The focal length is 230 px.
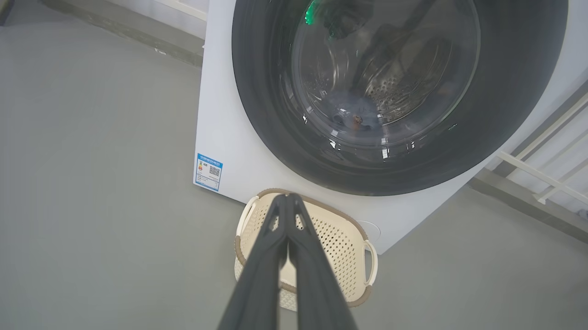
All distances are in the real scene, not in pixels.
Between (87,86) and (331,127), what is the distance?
827 millimetres

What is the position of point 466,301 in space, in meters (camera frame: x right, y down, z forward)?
(0.507, 0.417, 0.632)

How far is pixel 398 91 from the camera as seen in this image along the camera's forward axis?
15.98 inches

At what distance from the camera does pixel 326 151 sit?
43.3 centimetres

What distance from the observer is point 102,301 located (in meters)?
0.37

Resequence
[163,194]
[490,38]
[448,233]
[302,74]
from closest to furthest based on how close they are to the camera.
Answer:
[490,38] → [302,74] → [163,194] → [448,233]

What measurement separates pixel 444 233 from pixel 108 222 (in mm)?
1057

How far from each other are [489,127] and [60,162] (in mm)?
896

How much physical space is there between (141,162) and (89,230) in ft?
0.71

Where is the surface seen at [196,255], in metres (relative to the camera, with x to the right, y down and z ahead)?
(-0.212, 0.209, 0.484)

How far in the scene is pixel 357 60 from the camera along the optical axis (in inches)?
15.55

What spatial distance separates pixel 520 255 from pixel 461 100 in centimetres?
102.6

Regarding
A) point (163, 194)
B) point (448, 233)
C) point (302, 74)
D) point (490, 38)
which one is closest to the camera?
point (490, 38)

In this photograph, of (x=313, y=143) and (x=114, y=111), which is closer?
(x=313, y=143)

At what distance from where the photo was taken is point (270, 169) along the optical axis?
520mm

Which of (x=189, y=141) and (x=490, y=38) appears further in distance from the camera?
(x=189, y=141)

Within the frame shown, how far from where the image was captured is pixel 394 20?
0.34 meters

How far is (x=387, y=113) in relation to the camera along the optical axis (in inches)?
16.98

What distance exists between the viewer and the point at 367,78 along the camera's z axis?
0.41 metres

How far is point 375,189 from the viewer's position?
0.43m

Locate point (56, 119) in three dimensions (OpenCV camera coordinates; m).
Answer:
(-0.668, -0.114, 0.595)

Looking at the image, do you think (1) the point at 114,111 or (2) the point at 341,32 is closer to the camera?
(2) the point at 341,32

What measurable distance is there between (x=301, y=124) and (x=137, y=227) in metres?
0.42
